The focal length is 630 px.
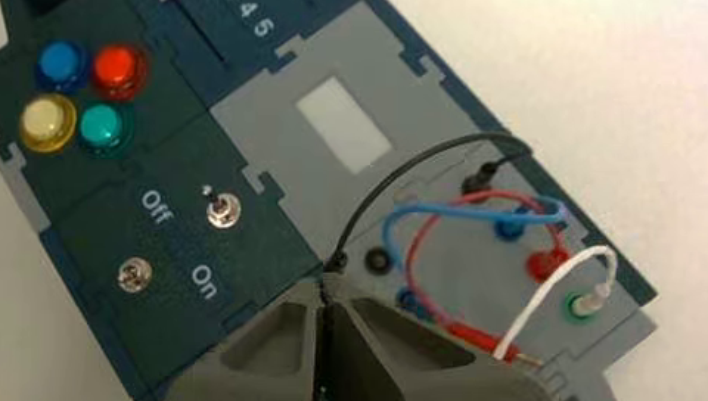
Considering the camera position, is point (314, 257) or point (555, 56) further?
point (555, 56)

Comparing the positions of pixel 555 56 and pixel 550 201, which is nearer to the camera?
pixel 550 201

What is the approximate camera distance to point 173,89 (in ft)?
1.058

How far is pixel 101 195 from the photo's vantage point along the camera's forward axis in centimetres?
30.9

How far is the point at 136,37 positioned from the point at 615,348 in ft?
0.920

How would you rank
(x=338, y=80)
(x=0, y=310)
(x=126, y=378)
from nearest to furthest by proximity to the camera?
1. (x=126, y=378)
2. (x=338, y=80)
3. (x=0, y=310)

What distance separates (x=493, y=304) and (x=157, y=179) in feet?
0.565

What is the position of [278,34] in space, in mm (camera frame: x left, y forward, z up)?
(41, 328, 88)

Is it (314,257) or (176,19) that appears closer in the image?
(314,257)

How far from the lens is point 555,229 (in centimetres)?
29.3

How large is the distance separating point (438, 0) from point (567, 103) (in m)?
0.107

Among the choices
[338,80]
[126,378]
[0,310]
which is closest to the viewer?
[126,378]

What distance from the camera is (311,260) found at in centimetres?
29.7

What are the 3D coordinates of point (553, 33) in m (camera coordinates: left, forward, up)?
(-0.125, 0.414, 0.107)

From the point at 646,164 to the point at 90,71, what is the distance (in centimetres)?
32.3

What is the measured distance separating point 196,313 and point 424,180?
125 mm

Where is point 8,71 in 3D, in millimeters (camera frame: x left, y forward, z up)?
(195, 331, 73)

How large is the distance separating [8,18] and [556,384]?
34.7cm

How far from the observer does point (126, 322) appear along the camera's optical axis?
29.2 centimetres

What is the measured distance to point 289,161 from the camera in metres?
0.310

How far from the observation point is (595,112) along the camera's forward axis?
0.399m

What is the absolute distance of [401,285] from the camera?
29.2 cm

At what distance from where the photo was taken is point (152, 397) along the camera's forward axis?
11.15 inches
